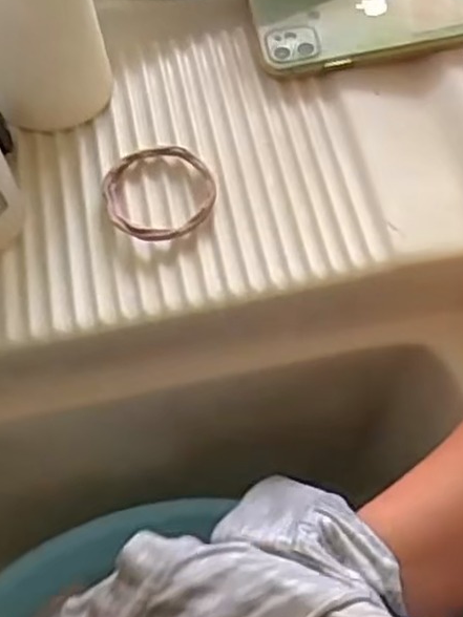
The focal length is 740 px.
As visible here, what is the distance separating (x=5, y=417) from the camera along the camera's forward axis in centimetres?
40.2

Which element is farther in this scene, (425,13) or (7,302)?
(425,13)

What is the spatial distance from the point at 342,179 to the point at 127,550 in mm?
215

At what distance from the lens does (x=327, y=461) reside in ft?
1.71

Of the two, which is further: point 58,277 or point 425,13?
point 425,13

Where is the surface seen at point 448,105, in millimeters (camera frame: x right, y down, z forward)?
(129, -121, 424)

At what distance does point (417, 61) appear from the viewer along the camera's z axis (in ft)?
1.42

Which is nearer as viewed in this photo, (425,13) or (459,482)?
(459,482)

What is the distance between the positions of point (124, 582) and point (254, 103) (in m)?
0.26

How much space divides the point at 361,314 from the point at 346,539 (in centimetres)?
12.4

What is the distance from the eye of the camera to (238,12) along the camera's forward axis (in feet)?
1.55

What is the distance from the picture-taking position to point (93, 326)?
1.213ft

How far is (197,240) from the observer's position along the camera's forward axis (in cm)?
38.8

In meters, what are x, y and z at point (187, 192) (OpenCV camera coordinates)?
(-0.022, -0.061, 0.397)

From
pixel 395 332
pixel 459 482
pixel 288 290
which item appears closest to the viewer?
pixel 459 482

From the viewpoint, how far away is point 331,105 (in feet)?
1.38

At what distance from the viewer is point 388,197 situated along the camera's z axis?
392 millimetres

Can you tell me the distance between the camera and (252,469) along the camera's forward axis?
519 millimetres

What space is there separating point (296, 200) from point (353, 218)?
0.03 meters

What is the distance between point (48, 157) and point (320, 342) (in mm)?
180

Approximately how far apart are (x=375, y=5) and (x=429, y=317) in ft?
0.64

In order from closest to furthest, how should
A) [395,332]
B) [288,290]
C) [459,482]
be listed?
[459,482] → [288,290] → [395,332]

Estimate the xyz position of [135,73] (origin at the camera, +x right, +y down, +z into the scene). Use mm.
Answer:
(-55, -138, 446)
